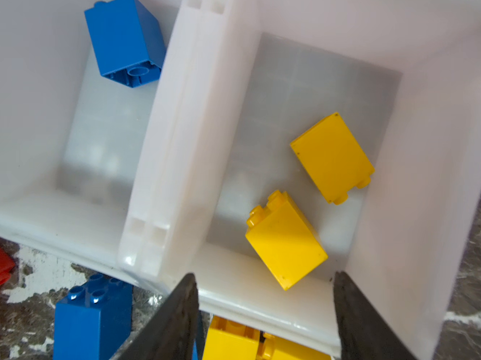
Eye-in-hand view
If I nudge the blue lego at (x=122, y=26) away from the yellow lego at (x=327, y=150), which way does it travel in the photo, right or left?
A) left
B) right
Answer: A
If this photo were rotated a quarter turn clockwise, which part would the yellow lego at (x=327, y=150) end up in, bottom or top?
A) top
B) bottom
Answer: B
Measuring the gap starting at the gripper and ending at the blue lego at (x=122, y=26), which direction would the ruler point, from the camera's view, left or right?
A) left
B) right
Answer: A
